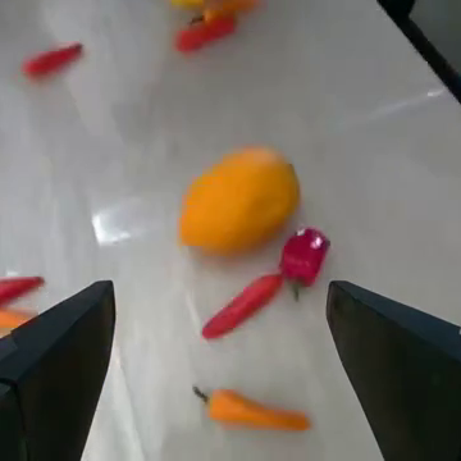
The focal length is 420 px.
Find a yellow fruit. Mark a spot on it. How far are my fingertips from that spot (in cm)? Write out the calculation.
Where the fingertips would meet: pixel (223, 307), depth ≈ 11.0 cm
Yellow fruit: pixel (242, 196), depth ≈ 23.9 cm
Forward = object depth - fingertip depth = 23.9 - 11.0 = 12.9 cm
Right of the fingertips ≈ 2.3 cm
Down from the fingertips ≈ -4.1 cm
Total distance = sqrt(forward^2 + right^2 + down^2) = sqrt(12.9^2 + 2.3^2 + (-4.1)^2) = 13.7 cm
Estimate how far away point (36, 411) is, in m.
0.063
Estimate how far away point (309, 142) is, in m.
0.309
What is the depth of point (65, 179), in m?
0.323
